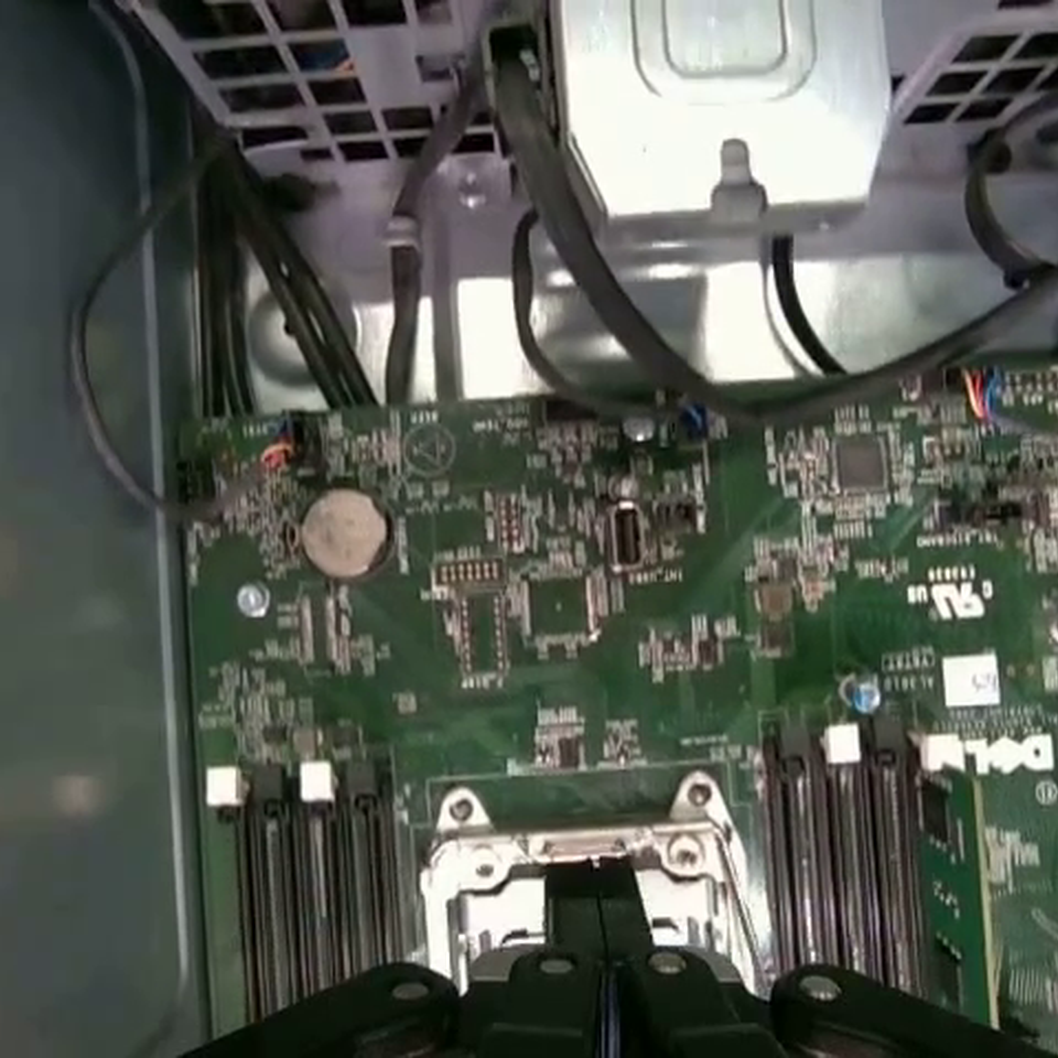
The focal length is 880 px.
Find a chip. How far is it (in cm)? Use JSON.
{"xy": [858, 452], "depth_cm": 20.8}
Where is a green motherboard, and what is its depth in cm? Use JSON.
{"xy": [882, 649], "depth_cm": 20.6}
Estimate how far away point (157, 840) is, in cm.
19.0
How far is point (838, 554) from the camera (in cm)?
20.7
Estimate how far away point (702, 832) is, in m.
0.201
